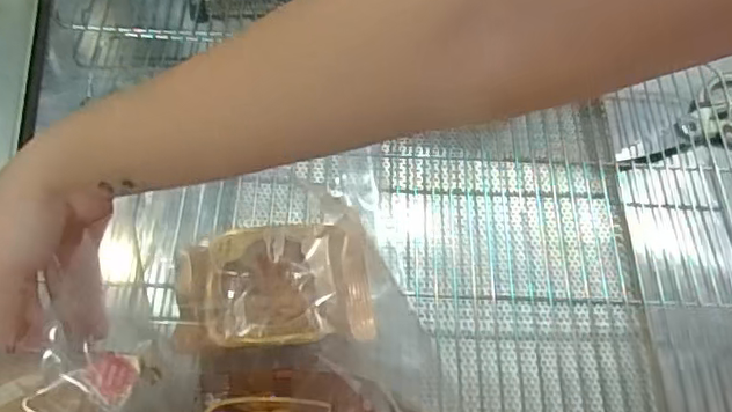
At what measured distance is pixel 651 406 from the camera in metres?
0.52

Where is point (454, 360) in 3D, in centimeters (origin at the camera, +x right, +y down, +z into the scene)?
(6.8, 11.8, 53.5)

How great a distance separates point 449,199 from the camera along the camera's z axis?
0.62 metres

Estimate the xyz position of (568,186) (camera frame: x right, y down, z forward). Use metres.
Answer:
(0.181, -0.017, 0.629)

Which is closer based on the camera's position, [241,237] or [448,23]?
[448,23]

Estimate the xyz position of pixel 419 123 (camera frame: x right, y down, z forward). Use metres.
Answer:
(0.027, -0.041, 0.345)

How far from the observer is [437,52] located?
1.025ft

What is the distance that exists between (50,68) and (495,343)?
0.52 m

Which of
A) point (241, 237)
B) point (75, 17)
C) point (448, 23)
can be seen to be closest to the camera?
point (448, 23)

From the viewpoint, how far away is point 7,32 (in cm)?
70.1

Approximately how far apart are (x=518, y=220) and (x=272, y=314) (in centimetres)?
24.6

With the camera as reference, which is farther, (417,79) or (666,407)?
(666,407)

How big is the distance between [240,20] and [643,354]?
0.49 m

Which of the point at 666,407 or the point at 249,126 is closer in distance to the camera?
the point at 249,126

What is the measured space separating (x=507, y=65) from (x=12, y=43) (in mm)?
589

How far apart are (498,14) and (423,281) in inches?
11.96

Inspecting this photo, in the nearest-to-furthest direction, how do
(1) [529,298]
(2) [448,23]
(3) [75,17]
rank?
(2) [448,23], (1) [529,298], (3) [75,17]

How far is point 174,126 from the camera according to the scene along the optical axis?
1.104ft

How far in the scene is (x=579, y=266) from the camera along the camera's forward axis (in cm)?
59.2

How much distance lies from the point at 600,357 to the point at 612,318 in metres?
0.03

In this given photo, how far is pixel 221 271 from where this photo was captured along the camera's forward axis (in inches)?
19.66

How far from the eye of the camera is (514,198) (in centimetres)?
62.1

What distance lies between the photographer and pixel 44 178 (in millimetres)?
365
